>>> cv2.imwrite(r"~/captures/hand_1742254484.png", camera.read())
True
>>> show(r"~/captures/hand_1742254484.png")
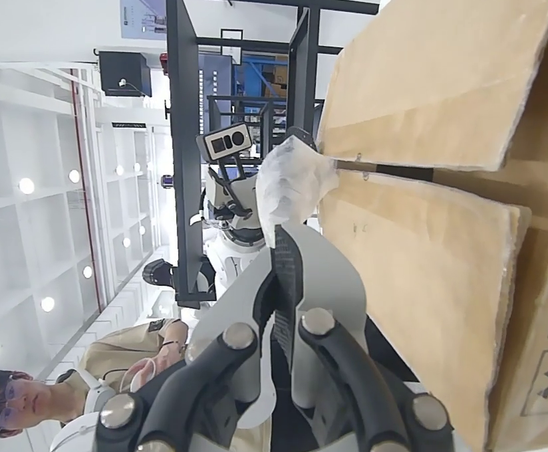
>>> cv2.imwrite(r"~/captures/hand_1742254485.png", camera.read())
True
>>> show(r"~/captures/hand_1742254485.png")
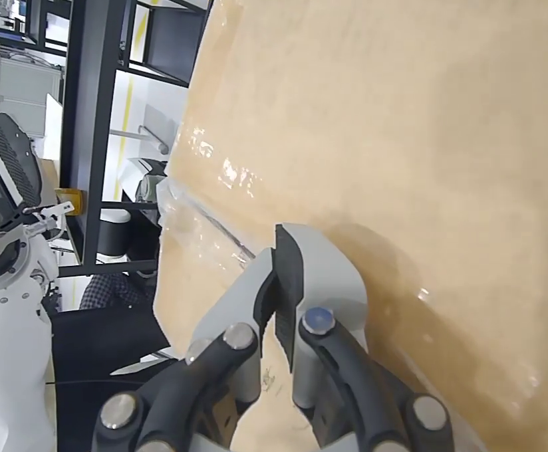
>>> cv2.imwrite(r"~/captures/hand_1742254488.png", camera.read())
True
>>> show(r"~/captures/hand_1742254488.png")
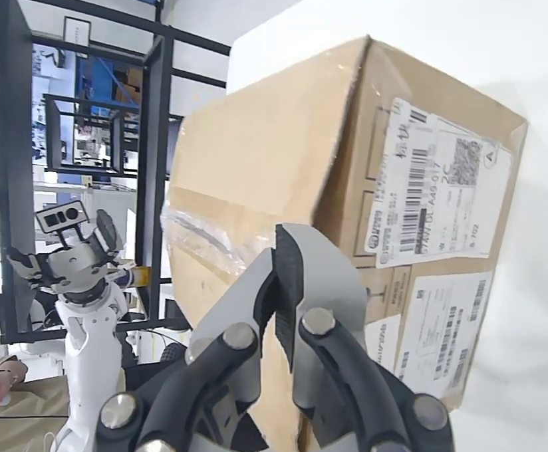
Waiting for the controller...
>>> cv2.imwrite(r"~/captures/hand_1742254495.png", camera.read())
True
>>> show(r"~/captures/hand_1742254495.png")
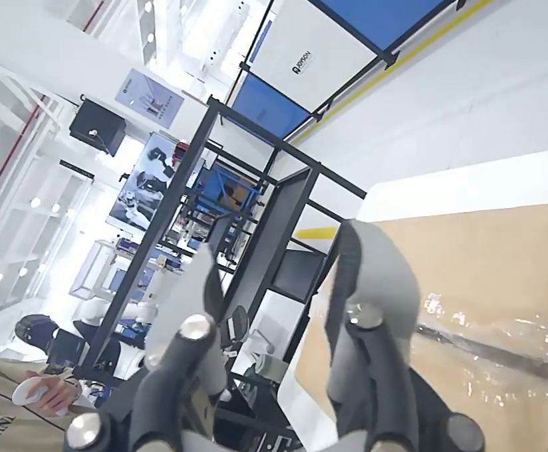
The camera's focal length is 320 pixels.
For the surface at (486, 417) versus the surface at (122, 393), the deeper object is the surface at (486, 417).
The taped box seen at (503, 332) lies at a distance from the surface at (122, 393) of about 21.1 cm.
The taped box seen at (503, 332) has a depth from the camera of 18.7 cm.
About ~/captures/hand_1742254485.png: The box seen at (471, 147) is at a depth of 7.6 cm.
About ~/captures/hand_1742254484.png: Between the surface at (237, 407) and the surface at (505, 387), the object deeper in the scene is the surface at (505, 387).
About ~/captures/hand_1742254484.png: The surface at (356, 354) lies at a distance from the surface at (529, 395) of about 10.3 cm.
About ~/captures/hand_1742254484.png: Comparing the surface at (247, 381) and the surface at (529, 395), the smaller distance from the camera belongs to the surface at (247, 381).
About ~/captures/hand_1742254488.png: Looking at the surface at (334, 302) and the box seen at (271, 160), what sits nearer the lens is the surface at (334, 302).
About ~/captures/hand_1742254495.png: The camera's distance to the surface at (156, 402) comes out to 6.4 cm.
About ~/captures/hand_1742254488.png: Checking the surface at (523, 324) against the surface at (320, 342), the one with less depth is the surface at (320, 342).
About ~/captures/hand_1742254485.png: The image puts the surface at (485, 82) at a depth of 7.6 cm.
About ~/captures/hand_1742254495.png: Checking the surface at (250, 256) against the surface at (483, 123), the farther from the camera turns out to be the surface at (483, 123).
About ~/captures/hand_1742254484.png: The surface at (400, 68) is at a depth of 18.6 cm.
